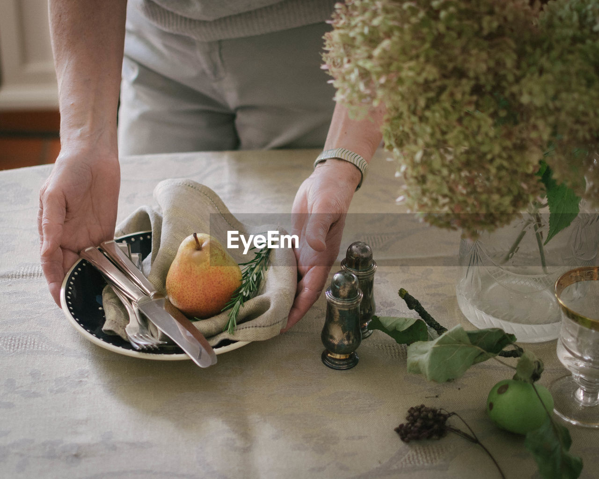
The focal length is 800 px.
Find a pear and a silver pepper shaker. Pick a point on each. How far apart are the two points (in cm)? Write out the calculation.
Pear: pixel (202, 276), depth ~ 79.3 cm
Silver pepper shaker: pixel (342, 321), depth ~ 76.6 cm
Difference in the image plane ~ 14.4 cm
Depth difference = 79.3 - 76.6 = 2.7 cm
Total distance = sqrt(difference in the image plane**2 + depth difference**2) = sqrt(14.4**2 + 2.7**2) = 14.7 cm
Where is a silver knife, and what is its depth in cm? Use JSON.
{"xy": [154, 310], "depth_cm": 79.6}
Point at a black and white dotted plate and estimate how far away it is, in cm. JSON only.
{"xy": [93, 310], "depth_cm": 82.3}
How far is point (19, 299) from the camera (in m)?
0.87
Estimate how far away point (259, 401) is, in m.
0.74
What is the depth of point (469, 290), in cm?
85.9
